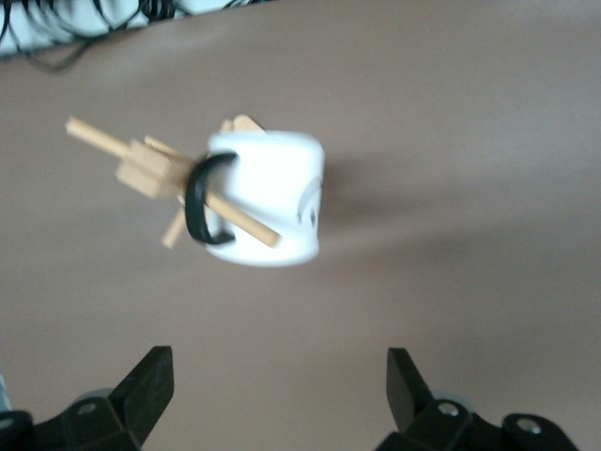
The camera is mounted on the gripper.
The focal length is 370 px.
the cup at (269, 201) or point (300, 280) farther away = Point (300, 280).
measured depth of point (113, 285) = 570 mm.
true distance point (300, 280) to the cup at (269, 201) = 323 mm.
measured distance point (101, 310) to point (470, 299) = 572 mm.
